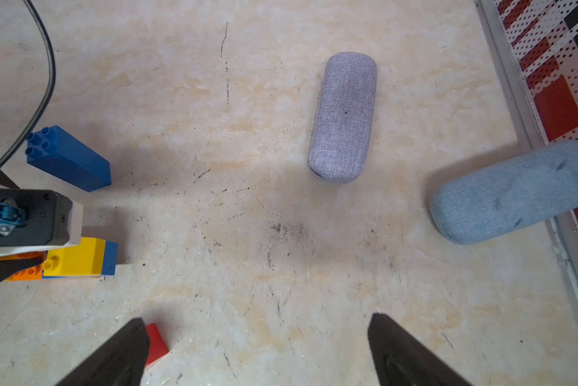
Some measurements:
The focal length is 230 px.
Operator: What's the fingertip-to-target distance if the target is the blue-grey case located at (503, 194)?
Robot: About 27.5 cm from the blue-grey case located at (503, 194).
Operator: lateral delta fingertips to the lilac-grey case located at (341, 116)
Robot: Something like 9.2 cm to the right.
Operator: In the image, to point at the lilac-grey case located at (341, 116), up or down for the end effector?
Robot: Looks like up.
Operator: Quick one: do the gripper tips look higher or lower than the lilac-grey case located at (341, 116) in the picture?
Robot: In the picture, the gripper tips appear lower than the lilac-grey case located at (341, 116).
